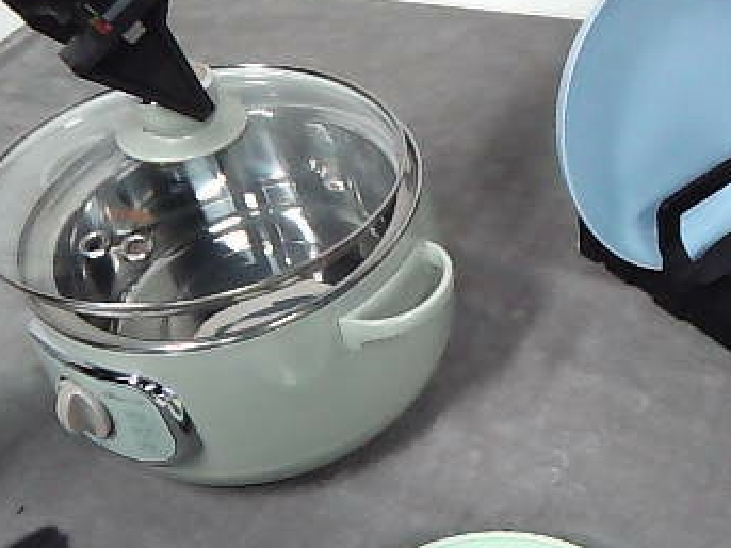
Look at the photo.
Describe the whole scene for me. A pale green electric pot with a clear lid and a metal interior sits on a grey surface, with a black gripper at the lid's knob. To the right, a light blue round dish stands upright in a black holder. The edge of a pale green item shows at the bottom of the frame.
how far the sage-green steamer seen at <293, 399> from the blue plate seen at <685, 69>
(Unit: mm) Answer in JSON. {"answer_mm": 329}
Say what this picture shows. A black gripper is at the knob of a clear lid on a pale green electric pot, with a blue dish in a black rack nearby.
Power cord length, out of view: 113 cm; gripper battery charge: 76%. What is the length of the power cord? The power cord is listed as 113 cm long.
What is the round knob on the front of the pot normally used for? It is normally turned to switch the cooker on or off or to choose a heat setting.
